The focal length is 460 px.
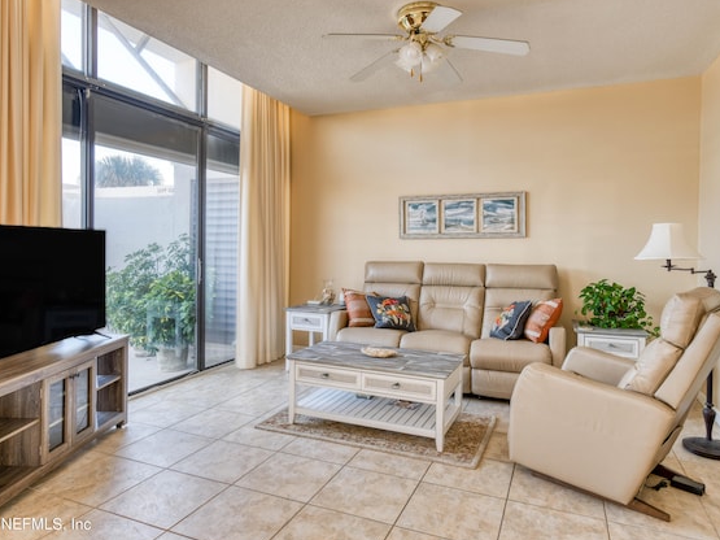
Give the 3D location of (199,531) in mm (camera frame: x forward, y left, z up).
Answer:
(2022, 701, -1140)

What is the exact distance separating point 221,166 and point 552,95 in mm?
3336

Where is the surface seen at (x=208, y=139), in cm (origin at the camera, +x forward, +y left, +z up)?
(459, 149, 128)

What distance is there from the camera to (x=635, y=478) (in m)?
2.10

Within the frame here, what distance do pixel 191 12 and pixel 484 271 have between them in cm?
318

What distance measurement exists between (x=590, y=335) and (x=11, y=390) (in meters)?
3.74

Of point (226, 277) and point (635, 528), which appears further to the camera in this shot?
point (226, 277)

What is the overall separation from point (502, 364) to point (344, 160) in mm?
2910

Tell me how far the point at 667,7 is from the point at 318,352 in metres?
3.13

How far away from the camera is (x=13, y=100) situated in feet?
8.88

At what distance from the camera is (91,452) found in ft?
9.11

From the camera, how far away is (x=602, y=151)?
4273mm

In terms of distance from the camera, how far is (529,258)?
452 centimetres

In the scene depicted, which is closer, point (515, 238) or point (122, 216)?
point (122, 216)

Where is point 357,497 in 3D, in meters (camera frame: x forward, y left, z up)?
(2.31, 0.01, -1.14)

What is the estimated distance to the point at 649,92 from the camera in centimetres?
412

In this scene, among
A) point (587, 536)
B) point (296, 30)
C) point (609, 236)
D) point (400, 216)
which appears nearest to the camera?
point (587, 536)

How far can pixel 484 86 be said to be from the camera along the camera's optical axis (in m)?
4.26

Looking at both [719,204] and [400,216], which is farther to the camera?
[400,216]

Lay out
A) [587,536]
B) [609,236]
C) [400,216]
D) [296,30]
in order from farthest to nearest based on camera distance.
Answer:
1. [400,216]
2. [609,236]
3. [296,30]
4. [587,536]

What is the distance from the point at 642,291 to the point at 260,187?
3802 mm

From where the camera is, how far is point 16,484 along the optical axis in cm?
222

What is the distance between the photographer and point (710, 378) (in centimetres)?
293
